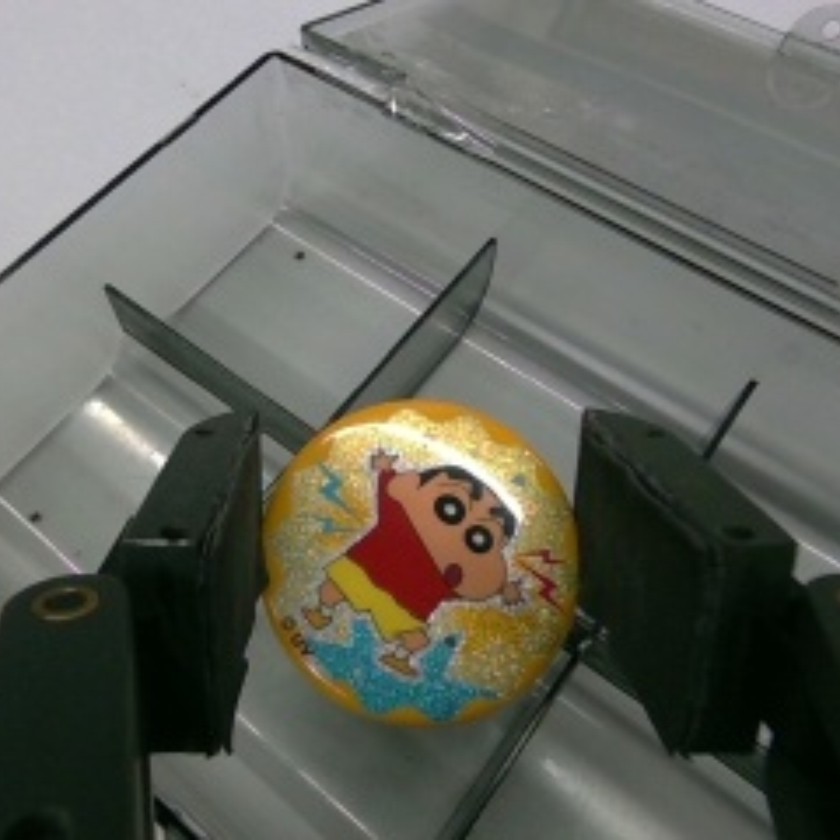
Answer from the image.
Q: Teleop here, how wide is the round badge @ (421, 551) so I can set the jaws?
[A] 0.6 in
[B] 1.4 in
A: B
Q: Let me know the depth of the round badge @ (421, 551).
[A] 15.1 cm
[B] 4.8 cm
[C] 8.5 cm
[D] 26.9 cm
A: C
